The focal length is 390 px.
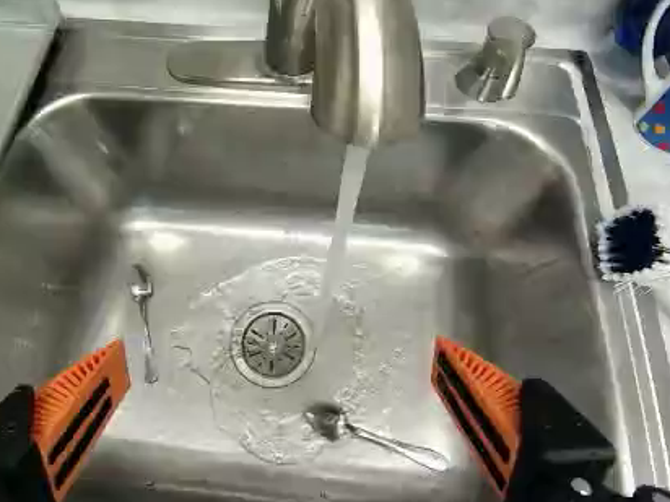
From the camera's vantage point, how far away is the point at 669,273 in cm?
32.7

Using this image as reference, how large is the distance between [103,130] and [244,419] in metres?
0.38

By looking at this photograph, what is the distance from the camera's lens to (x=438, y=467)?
0.46 m

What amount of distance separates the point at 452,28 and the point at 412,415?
1.457ft

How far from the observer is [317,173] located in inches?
18.63

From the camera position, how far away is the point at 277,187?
1.629ft

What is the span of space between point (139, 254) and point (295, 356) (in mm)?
259

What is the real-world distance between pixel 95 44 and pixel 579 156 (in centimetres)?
50.4

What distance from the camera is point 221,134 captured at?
417mm

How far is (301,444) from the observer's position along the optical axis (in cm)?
46.4

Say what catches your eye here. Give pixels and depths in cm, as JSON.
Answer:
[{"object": "drain", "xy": [274, 343], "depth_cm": 50.8}]

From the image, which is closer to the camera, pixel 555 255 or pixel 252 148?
pixel 555 255

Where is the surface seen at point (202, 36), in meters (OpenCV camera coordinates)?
(-0.144, -0.234, 0.410)

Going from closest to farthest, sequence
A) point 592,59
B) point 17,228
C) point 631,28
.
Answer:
point 17,228 < point 631,28 < point 592,59

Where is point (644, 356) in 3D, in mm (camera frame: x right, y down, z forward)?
(245, 85, 343)

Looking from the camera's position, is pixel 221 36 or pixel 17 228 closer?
pixel 17 228

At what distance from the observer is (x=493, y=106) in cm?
41.6

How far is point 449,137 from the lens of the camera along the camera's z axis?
0.42 m
